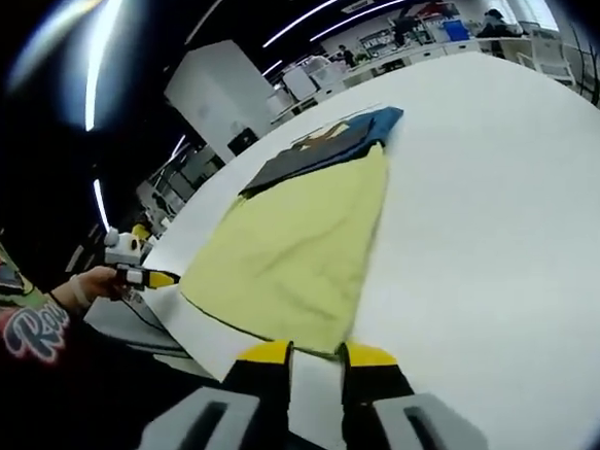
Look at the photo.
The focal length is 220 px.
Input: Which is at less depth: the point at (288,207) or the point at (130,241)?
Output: The point at (288,207) is in front.
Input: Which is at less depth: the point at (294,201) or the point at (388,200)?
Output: The point at (388,200) is in front.
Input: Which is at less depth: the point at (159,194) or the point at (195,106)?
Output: The point at (195,106) is in front.
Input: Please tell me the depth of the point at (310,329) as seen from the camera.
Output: I'd estimate 13.1 centimetres.
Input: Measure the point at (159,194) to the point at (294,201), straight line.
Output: It comes to 616.4 centimetres.
